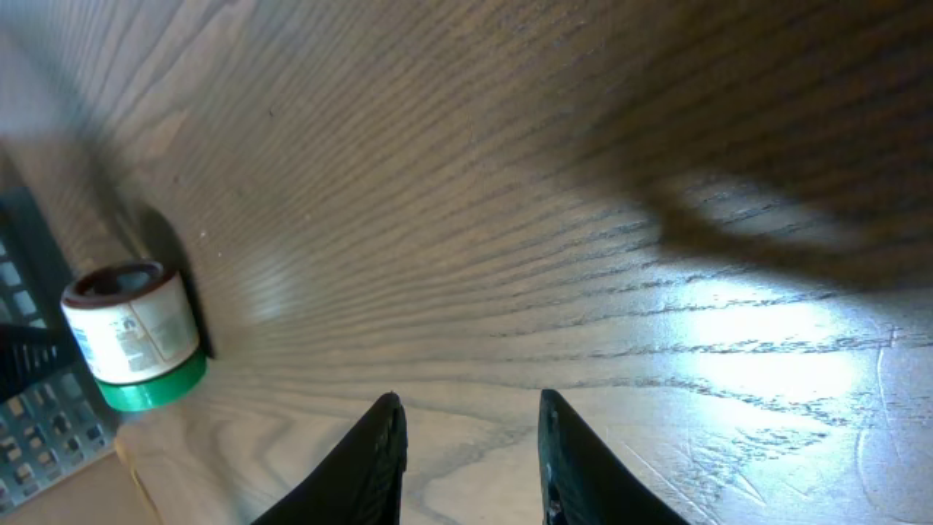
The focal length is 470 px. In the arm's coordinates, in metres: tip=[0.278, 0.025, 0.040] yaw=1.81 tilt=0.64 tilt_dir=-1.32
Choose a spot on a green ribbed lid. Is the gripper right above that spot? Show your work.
Green ribbed lid: pixel (140, 395)
Where the gripper would land: (579, 317)
Gap right in the picture ≈ -0.287 m
Gap up in the picture ≈ -0.150 m
Picture right, in the arm's axes = (cos(yaw), sin(yaw)) = (cos(1.81), sin(1.81)) = (-0.237, 0.972)
Picture up, in the arm's axes = (-sin(yaw), cos(yaw)) = (-0.972, -0.237)
Move = gap right · picture right + gap up · picture up = -0.287 · (-0.237, 0.972) + (-0.150) · (-0.972, -0.237) = (0.214, -0.243) m
New position = tip + move = (0.278, 0.025) + (0.214, -0.243) = (0.492, -0.218) m
Distance to move = √(0.214² + (-0.243)²) = 0.324 m
Lined up (within 0.02 m)? 0.324 ≥ 0.02, so no
